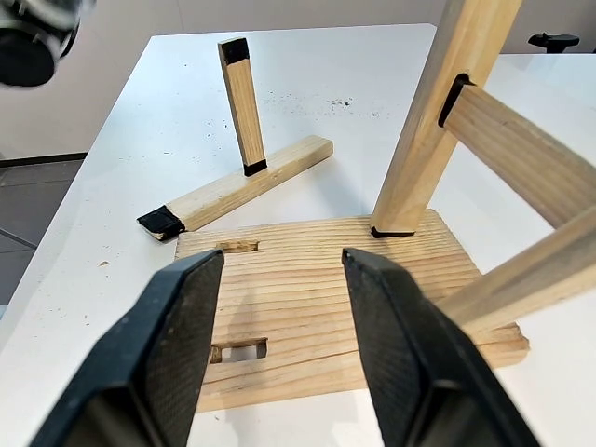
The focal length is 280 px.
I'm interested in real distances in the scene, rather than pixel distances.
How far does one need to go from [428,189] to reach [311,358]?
0.145 metres

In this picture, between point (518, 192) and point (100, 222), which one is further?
point (100, 222)

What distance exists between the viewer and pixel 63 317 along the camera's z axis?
21.7 cm

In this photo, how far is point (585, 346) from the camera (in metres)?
0.192

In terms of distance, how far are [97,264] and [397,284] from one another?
0.266 metres

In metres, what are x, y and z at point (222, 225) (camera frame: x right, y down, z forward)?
(-0.070, -0.013, 0.278)

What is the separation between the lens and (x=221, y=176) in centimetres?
33.1

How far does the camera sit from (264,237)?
23.5cm

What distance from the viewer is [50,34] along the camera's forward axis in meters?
0.222

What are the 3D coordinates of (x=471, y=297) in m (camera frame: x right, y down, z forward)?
(0.091, 0.030, 0.145)

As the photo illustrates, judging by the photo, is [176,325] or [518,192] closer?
[176,325]

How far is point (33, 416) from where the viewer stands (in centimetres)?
17.2

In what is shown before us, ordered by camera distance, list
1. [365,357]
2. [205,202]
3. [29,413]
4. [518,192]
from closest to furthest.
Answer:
[365,357]
[518,192]
[29,413]
[205,202]

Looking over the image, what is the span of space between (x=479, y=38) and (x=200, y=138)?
328 mm

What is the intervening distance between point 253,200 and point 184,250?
100mm

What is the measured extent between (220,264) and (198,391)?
40mm

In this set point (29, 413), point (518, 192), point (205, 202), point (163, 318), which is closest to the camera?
point (163, 318)

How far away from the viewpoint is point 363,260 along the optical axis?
0.090 meters

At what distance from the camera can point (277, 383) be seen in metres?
0.160

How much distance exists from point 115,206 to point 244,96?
177 millimetres

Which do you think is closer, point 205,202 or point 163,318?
point 163,318

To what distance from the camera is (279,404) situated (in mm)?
173

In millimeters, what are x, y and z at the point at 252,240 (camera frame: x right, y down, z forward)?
(-33, 1, 234)
